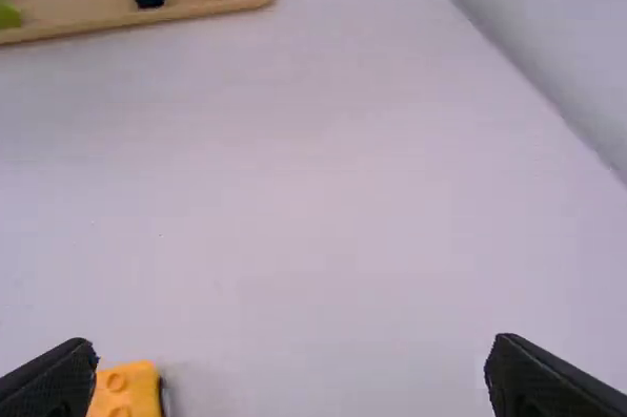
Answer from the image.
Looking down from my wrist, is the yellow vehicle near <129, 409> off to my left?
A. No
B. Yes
B. Yes
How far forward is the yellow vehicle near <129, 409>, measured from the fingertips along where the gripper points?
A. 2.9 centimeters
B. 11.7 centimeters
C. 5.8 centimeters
C. 5.8 centimeters
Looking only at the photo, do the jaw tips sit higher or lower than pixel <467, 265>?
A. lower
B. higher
A. lower
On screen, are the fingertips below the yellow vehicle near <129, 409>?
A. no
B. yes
A. no
